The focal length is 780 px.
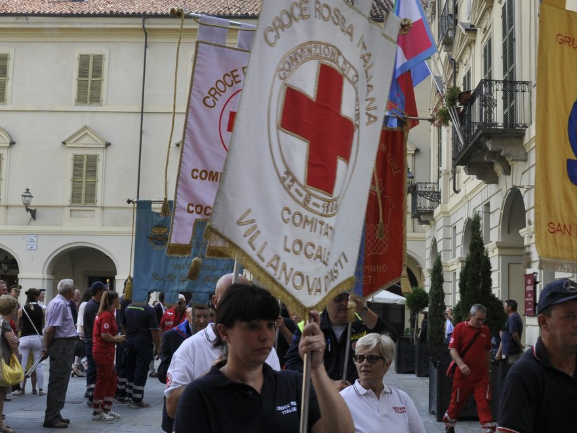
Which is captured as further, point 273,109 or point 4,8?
point 4,8

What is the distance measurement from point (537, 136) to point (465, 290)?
36.7ft

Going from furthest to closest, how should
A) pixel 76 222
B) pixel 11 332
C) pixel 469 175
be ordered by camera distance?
pixel 76 222, pixel 469 175, pixel 11 332

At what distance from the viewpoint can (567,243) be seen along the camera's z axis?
4094mm

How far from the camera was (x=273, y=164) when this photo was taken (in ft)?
9.22

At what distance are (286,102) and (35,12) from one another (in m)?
34.8

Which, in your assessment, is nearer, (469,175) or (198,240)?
(198,240)

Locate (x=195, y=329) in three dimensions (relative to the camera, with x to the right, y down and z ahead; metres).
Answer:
(-1.14, 1.40, 9.82)

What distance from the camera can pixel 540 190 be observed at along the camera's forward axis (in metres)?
4.12

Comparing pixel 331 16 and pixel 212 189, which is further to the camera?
pixel 212 189

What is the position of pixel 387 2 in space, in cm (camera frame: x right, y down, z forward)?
(322, -695, 2542)

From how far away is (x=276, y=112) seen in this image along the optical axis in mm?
2845

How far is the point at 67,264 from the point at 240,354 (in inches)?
1387

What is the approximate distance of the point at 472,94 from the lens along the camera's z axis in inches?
691

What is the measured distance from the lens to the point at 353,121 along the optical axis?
125 inches

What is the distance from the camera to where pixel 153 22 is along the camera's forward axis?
112ft

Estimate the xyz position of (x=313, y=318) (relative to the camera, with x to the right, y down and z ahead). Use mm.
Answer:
(92, 378, 2886)

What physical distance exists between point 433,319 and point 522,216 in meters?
3.42

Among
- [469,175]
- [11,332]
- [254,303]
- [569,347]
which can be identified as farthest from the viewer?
[469,175]

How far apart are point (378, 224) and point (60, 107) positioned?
101 feet

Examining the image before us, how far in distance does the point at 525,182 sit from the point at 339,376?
35.2 feet

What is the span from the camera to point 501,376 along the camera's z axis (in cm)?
1151

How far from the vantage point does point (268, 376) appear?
287 cm
